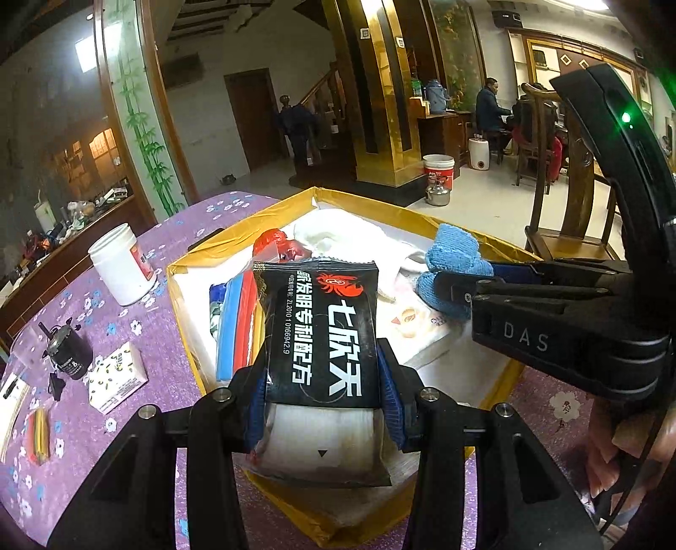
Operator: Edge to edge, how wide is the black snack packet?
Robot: 1.8in
